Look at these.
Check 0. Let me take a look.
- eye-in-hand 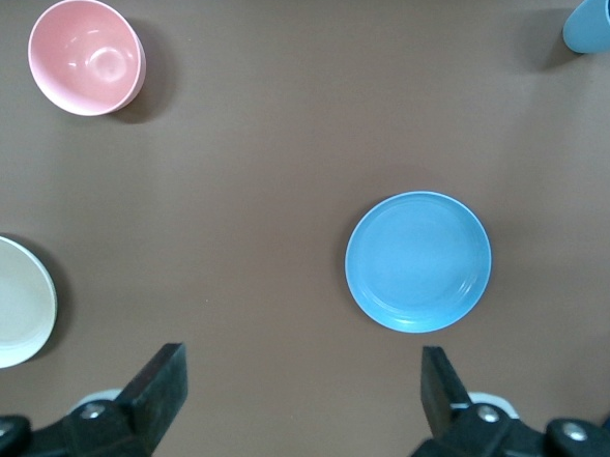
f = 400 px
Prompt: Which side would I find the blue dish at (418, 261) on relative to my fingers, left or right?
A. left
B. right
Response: B. right

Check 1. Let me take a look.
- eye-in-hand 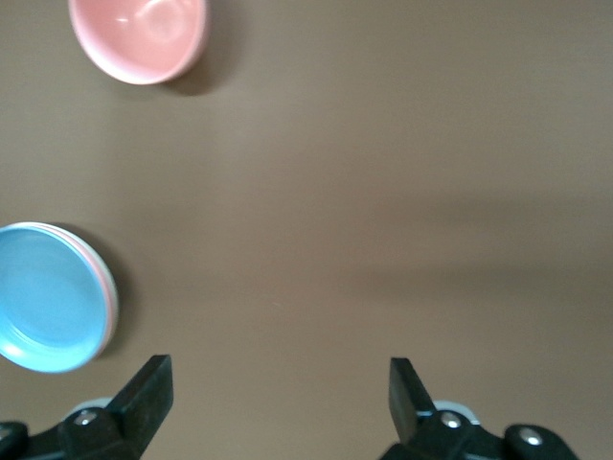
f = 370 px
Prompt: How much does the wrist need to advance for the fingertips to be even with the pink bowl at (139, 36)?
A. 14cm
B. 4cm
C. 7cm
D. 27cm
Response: D. 27cm

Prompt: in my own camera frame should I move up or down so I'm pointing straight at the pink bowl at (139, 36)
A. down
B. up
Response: B. up

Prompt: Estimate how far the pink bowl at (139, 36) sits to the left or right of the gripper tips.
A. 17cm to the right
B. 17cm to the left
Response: B. 17cm to the left

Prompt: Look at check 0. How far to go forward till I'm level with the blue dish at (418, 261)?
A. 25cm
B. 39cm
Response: B. 39cm

